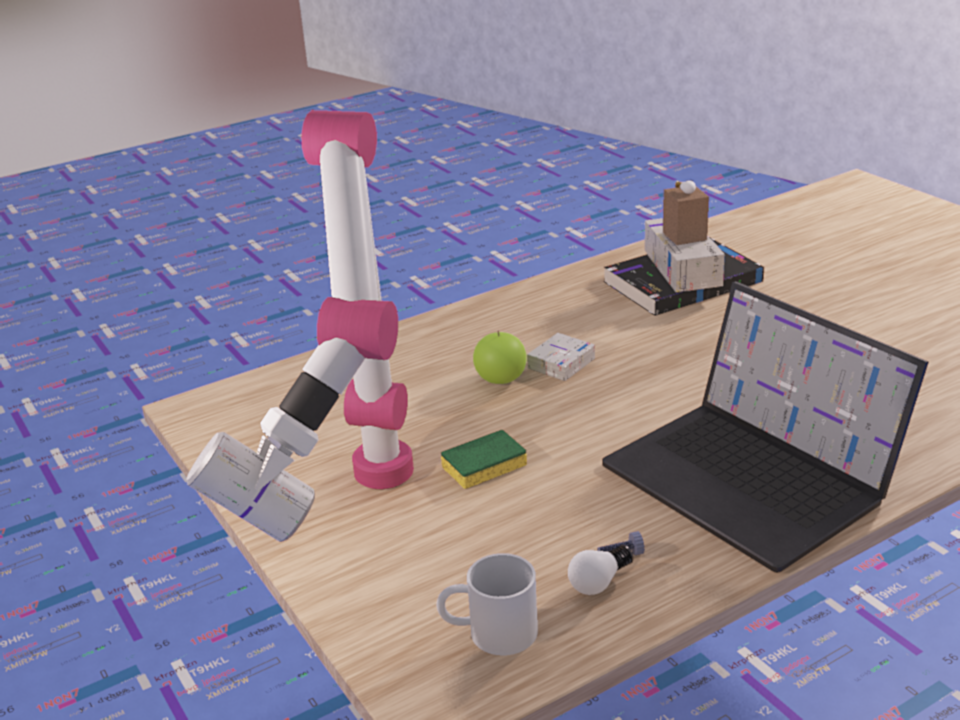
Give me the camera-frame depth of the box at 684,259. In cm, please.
It's roughly 198 cm from the lens.
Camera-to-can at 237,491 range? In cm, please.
Depth: 120 cm.
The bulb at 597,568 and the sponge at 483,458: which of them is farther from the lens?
Farther: the sponge
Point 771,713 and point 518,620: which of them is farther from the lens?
Point 771,713 is the more distant one.
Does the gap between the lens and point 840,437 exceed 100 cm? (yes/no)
Yes.
